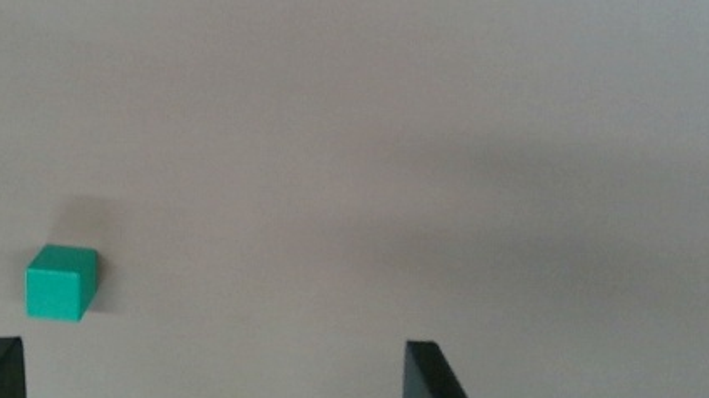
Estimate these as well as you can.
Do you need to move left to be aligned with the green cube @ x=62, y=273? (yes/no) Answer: yes
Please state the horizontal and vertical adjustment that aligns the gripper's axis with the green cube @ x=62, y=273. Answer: left 16 centimeters and down 12 centimeters
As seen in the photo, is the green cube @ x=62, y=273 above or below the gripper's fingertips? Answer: above
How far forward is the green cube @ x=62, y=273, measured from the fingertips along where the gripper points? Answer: 39 centimeters
